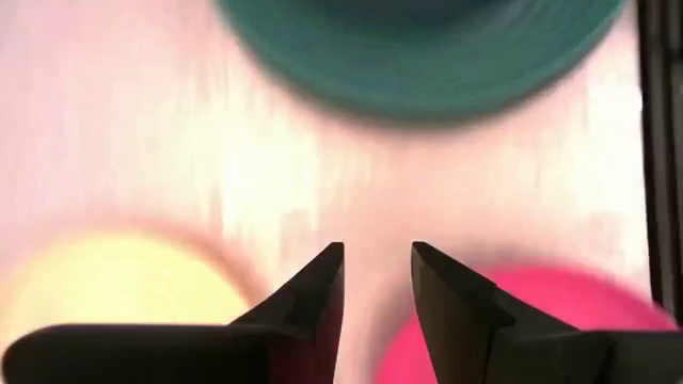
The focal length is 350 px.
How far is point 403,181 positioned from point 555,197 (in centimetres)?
9.9

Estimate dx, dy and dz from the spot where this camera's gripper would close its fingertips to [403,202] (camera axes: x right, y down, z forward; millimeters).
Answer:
(28, -15, 112)

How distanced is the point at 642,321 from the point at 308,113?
23.2cm

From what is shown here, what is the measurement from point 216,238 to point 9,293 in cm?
13.9

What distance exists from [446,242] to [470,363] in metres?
0.16

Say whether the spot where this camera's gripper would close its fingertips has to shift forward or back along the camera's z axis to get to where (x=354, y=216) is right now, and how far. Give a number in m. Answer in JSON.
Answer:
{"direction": "forward", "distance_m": 0.112}

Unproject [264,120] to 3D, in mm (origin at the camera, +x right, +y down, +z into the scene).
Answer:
(-51, -48, 221)

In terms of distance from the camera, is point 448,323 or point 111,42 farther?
point 111,42

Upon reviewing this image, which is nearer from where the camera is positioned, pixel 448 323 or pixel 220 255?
pixel 448 323

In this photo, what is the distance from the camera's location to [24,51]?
0.723 ft

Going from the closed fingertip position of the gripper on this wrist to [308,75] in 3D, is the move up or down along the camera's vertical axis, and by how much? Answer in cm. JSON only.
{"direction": "up", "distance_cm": 9.0}

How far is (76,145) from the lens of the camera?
0.724 ft

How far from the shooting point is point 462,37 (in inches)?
8.36

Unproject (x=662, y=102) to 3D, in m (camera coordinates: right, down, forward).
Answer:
(0.204, -0.060, 0.220)

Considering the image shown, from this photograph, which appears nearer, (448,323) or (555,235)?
(448,323)

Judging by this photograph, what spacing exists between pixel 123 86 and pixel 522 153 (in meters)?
0.26

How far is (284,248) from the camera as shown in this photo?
22.1cm

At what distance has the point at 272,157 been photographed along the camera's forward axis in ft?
0.72

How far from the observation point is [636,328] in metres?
0.20

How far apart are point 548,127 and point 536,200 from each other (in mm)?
47

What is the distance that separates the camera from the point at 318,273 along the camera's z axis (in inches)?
3.16

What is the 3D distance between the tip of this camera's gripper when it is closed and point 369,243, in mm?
113

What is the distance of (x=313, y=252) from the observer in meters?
0.22

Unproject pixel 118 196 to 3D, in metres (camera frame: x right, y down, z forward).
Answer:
(-0.146, 0.001, 0.221)

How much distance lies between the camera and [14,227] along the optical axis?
8.70 inches
